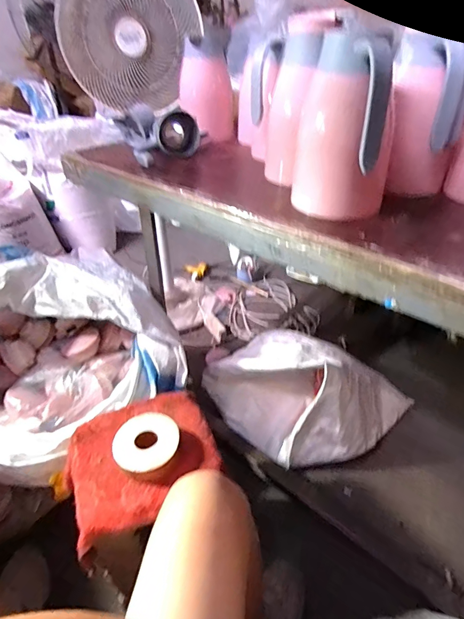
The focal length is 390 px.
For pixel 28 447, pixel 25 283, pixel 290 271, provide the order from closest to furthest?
pixel 290 271 < pixel 28 447 < pixel 25 283

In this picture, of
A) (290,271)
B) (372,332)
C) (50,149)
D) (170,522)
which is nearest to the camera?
(170,522)

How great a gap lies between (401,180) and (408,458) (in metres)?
1.089

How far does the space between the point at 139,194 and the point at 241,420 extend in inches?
24.74

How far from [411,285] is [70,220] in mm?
1962

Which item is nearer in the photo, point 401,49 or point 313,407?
point 401,49

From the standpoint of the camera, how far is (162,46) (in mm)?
1001

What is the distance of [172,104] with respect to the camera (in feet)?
3.316

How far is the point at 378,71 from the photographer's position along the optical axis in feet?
1.450

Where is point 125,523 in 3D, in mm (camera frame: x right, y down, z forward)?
(-146, 292, 531)

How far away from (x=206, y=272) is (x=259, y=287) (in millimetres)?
276

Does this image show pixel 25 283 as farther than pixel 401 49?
Yes

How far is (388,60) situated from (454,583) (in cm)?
92.5

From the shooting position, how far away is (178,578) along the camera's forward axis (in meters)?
0.421

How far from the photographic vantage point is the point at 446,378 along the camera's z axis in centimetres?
132.8

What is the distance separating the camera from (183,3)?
934mm

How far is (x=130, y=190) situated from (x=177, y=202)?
14.2cm

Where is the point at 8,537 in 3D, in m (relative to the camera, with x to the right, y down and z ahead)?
(-0.495, 0.504, 0.861)

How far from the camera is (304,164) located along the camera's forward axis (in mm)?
589

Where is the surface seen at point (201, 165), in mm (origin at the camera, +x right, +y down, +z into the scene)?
(-72, -345, 928)

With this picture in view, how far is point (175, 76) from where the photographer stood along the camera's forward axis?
40.01 inches

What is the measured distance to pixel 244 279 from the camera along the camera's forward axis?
177.2 centimetres

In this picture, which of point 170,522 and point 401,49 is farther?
point 401,49
